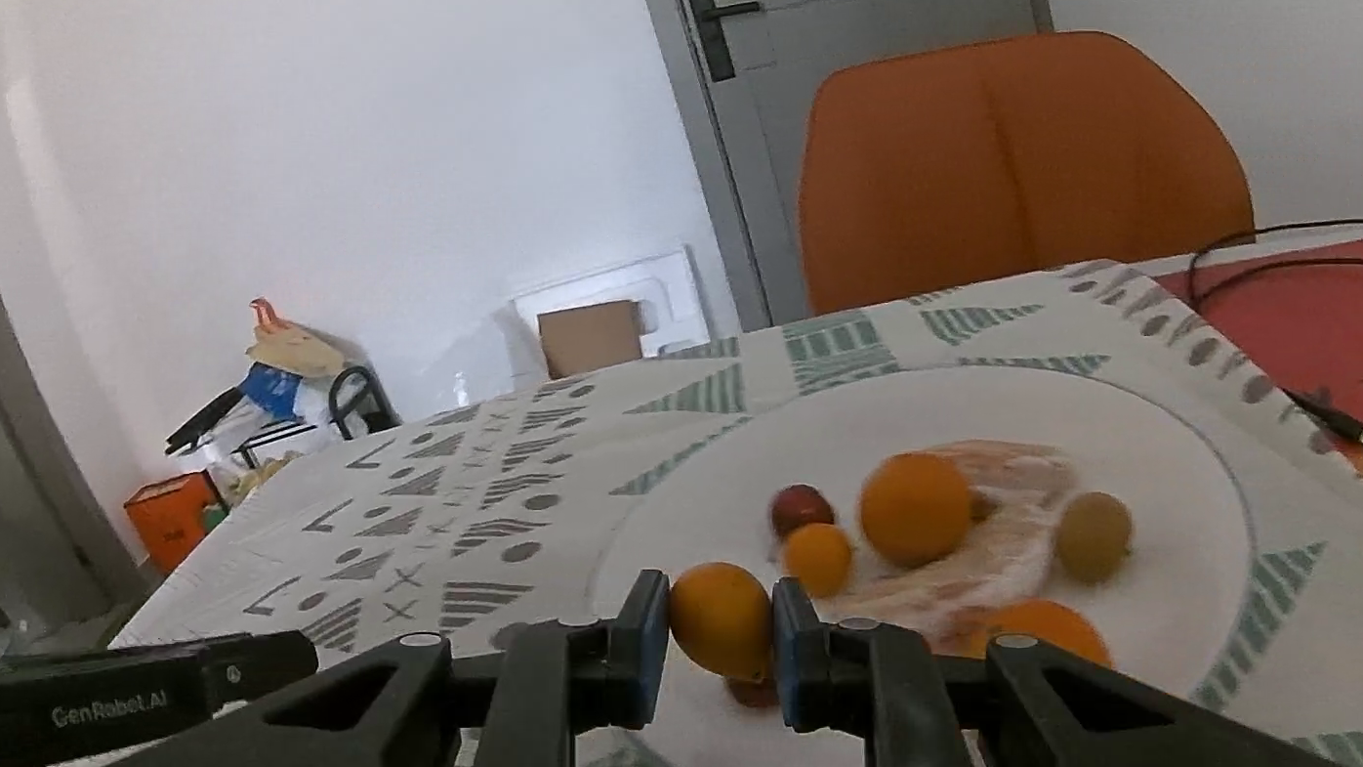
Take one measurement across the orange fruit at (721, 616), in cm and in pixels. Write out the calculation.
True size ≈ 2.0 cm
Edge pixels: (721, 562), (721, 675)
Size in the image = 675 − 562 = 113 px
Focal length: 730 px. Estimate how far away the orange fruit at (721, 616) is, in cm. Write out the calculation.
Depth = focal length × true size / size in the image = 730 × 2.0 / 113 = 12.9 cm
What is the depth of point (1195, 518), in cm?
18.8
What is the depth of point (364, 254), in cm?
171.4
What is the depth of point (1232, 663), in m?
0.169
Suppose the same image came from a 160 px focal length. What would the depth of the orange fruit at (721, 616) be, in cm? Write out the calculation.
Depth = focal length × true size / size in the image = 160 × 2.0 / 113 = 2.8 cm
